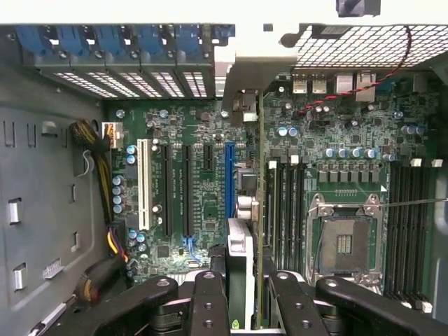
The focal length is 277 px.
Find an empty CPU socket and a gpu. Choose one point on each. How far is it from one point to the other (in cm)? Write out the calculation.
Empty CPU socket: pixel (344, 245), depth ≈ 27.7 cm
Gpu: pixel (241, 276), depth ≈ 12.3 cm
Gap in the image plane ≈ 11.8 cm
Depth gap = 27.7 − 12.3 = 15.4 cm
Straight-line distance = √(gap in the image plane² + depth gap²) = √(11.8² + 15.4²) = 19.4 cm
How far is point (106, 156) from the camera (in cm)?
25.6
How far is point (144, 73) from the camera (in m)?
0.174
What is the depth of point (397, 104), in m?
0.268
